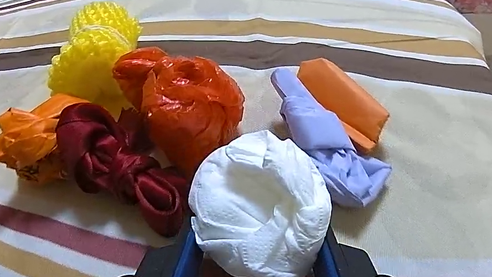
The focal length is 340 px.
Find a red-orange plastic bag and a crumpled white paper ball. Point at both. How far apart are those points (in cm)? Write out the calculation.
Red-orange plastic bag: at (182, 100), depth ≈ 13.3 cm
Crumpled white paper ball: at (263, 200), depth ≈ 10.1 cm
Gap in the image plane ≈ 4.6 cm
Depth gap = 13.3 - 10.1 = 3.2 cm
Total distance = sqrt(gap in the image plane^2 + depth gap^2) = sqrt(4.6^2 + 3.2^2) = 5.6 cm
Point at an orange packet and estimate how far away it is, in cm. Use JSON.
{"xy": [340, 97], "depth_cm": 16.1}
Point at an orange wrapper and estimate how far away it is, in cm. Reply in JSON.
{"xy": [27, 139], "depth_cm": 12.7}
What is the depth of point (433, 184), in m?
0.14
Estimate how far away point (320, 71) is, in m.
0.17
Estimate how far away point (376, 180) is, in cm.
13.7
